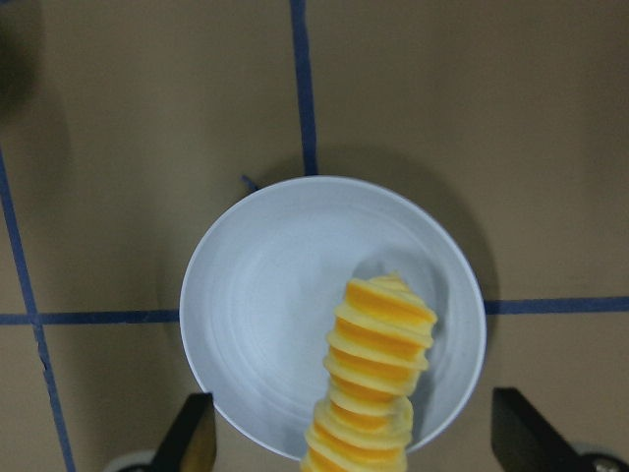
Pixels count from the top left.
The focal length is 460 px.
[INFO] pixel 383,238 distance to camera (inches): 11.4
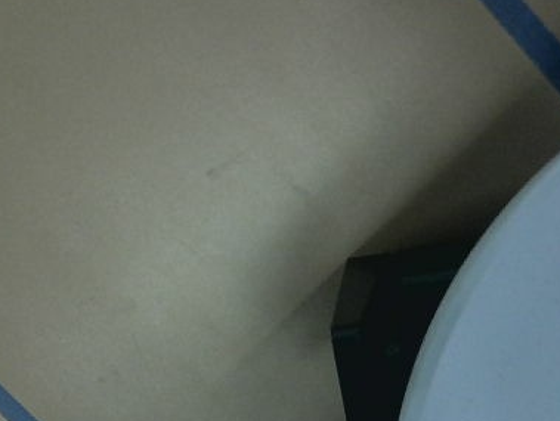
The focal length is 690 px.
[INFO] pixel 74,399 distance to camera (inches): 10.8
